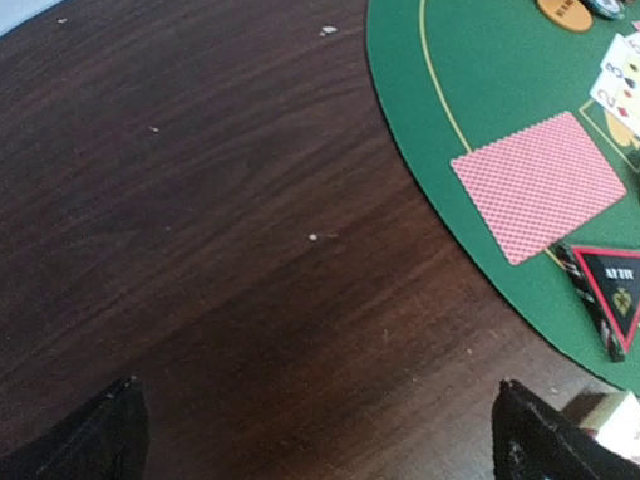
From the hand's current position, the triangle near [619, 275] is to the right.
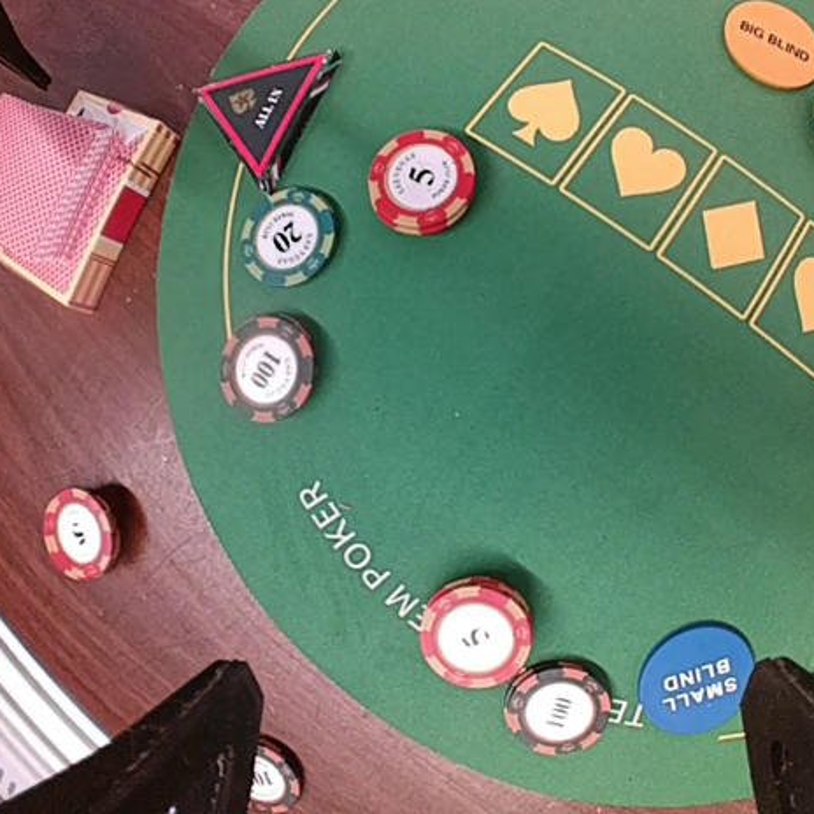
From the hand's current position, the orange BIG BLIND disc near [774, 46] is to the right.
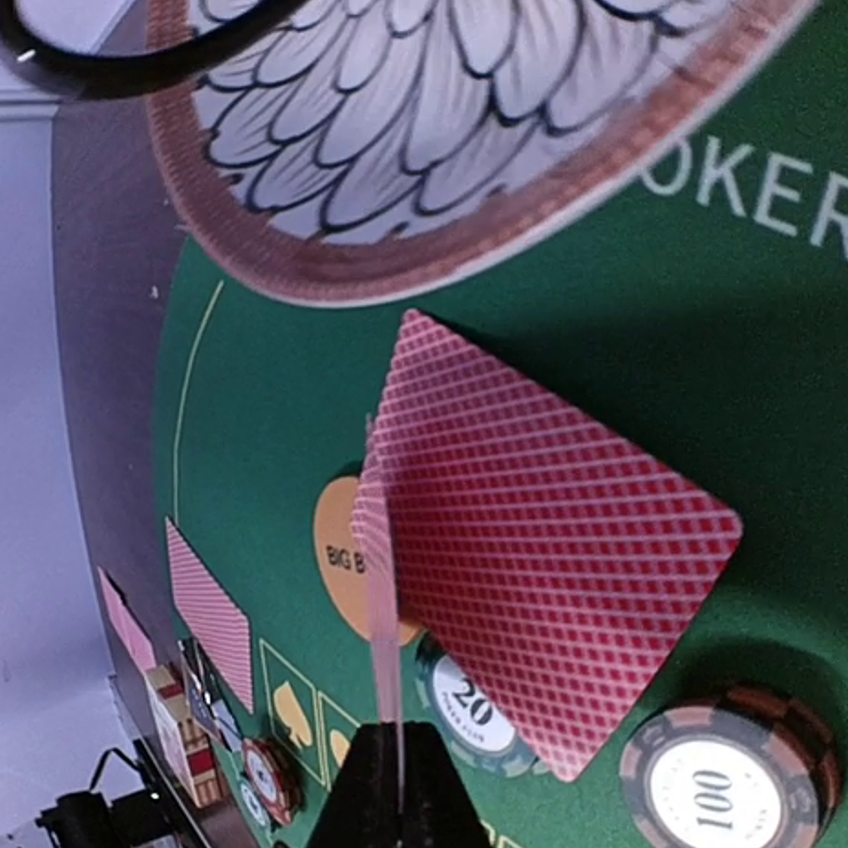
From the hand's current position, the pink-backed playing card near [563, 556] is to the right.
